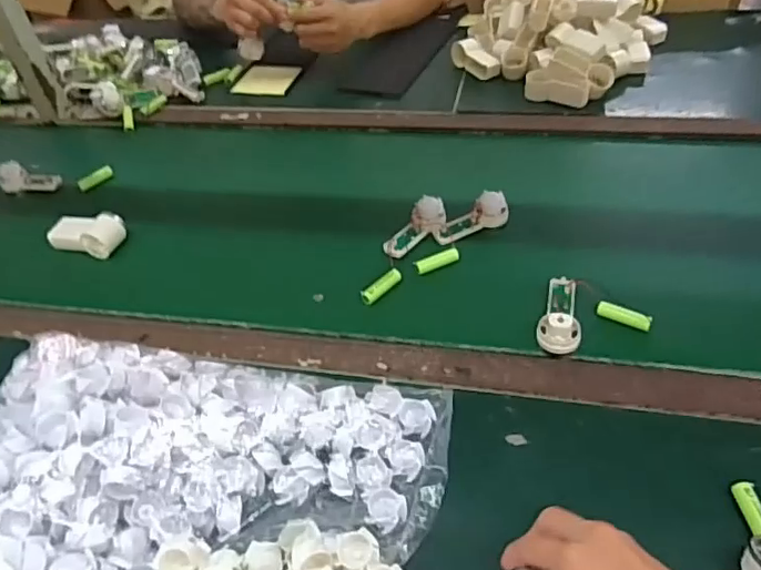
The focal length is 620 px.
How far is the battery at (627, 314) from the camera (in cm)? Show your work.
Opposite edges: (596, 306), (651, 325)
True size ≈ 5.6 cm
Size in pixels = √((651 − 596)² + (325 − 306)²) = 58 px
Distance from the camera = focal length × true size / size in pixels = 620 × 5.6 / 58 = 59.9 cm
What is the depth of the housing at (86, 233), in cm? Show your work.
Opposite edges: (55, 223), (124, 240)
True size ≈ 8.9 cm
Size in pixels = √((124 − 55)² + (240 − 223)²) = 71 px
Distance from the camera = focal length × true size / size in pixels = 620 × 8.9 / 71 = 77.7 cm
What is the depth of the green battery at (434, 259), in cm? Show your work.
Opposite edges: (416, 269), (459, 252)
True size ≈ 5.0 cm
Size in pixels = √((459 − 416)² + (269 − 252)²) = 46 px
Distance from the camera = focal length × true size / size in pixels = 620 × 5.0 / 46 = 67.4 cm
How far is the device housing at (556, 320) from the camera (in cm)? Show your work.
Opposite edges: (558, 277), (558, 355)
True size ≈ 7.6 cm
Size in pixels = 355 − 277 = 78 px
Distance from the camera = focal length × true size / size in pixels = 620 × 7.6 / 78 = 60.4 cm
